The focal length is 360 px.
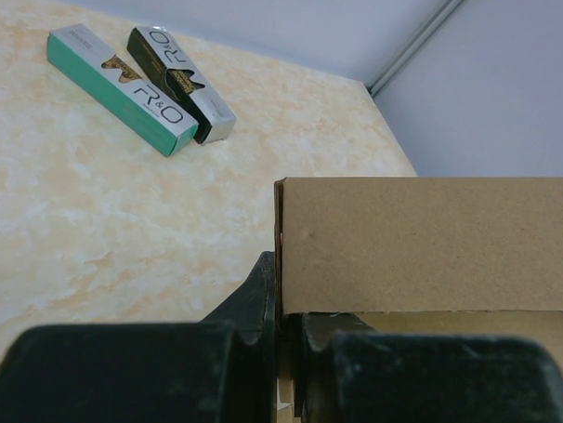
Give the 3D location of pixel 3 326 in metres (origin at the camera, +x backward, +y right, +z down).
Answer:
(-0.283, -0.219, 0.091)

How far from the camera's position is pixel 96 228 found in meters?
0.363

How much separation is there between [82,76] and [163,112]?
0.104m

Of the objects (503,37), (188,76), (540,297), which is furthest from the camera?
(503,37)

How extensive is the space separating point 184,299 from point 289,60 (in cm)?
57.1

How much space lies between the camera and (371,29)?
2.522 feet

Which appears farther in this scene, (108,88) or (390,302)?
(108,88)

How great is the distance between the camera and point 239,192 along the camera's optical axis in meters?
0.488

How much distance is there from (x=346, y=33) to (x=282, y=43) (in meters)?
0.143

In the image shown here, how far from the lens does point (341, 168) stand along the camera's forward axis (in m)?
0.644

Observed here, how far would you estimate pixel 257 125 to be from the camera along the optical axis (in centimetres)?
58.6

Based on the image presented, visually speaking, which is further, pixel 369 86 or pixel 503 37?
pixel 369 86

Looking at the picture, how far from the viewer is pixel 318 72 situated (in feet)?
2.609

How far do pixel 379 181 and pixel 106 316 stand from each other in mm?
303

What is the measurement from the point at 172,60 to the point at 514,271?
0.508 m

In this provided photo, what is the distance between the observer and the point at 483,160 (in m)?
0.732

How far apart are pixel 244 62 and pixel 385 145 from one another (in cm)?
33.8

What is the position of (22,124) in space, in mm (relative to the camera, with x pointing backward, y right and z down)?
(-381, -273, -92)

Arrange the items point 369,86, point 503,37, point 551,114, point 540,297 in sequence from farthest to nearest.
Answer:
1. point 369,86
2. point 503,37
3. point 551,114
4. point 540,297

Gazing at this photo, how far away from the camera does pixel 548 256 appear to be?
0.304ft

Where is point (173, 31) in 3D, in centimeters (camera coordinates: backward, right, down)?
(-60.6, -18.1, -30.1)

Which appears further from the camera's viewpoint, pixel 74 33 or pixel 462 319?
pixel 74 33

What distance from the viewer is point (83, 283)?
0.330m
